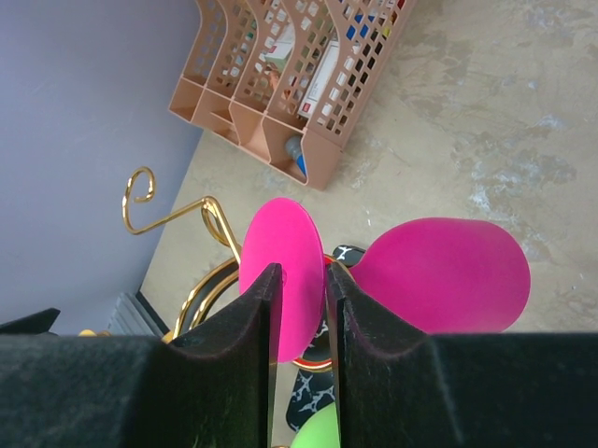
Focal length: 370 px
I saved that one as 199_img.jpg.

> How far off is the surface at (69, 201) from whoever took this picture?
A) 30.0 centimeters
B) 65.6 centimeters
B
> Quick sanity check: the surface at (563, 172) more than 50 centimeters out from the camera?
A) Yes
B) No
B
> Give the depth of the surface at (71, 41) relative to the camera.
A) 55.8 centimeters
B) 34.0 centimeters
A
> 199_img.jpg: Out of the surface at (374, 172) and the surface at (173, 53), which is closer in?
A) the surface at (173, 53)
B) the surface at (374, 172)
B
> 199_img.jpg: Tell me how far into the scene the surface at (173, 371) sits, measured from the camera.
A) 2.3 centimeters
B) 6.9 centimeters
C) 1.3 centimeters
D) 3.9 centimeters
D
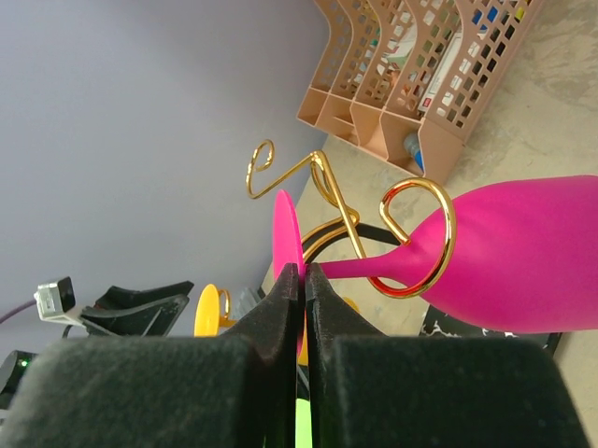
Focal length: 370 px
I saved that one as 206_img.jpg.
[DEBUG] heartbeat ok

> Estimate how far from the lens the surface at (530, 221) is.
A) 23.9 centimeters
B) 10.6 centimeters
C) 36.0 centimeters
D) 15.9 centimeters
D
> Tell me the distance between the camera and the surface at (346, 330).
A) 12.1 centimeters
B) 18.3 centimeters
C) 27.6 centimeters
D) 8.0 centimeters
D
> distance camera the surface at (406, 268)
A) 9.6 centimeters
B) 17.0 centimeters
B
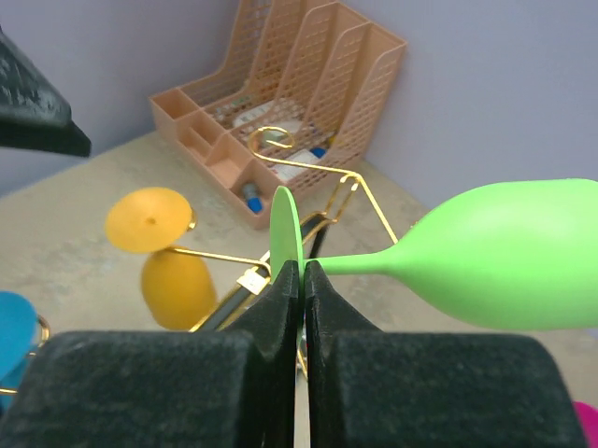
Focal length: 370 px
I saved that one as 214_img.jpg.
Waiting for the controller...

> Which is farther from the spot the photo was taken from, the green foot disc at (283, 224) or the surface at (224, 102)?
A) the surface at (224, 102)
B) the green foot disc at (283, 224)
A
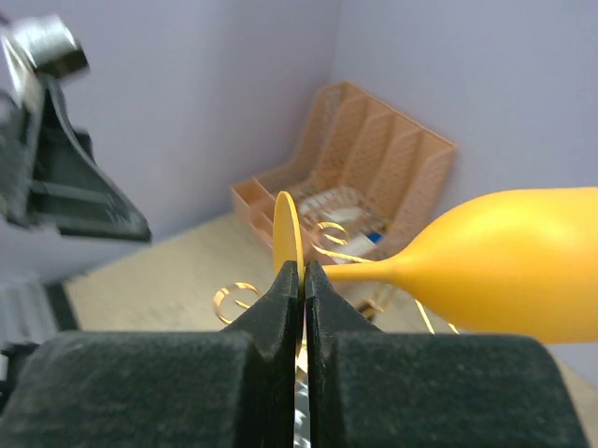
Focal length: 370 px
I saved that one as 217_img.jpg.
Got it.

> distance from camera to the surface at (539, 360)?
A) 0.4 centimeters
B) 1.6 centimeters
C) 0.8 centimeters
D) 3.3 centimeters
D
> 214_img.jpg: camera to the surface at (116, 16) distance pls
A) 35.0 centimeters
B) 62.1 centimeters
B
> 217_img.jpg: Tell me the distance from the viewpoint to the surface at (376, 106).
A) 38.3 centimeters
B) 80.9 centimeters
B
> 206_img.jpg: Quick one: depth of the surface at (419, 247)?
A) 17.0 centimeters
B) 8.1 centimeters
A
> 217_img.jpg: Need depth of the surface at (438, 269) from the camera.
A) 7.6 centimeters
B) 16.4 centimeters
B
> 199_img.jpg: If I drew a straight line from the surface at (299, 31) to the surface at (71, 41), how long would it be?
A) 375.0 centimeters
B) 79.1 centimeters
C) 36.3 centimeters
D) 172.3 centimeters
C
